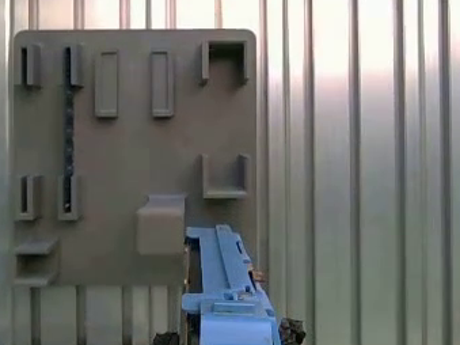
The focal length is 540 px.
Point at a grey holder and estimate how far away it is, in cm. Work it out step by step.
Position in the image: (133, 122)
Edge pixels: (135, 31), (135, 283)
Size in pixels = 283 − 31 = 252 px
Real size ≈ 21.3 cm
Depth = focal length × real size / size in pixels = 540 × 21.3 / 252 = 45.6 cm
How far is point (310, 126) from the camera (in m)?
0.465
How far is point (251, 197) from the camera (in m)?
0.458
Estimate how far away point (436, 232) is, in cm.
46.3
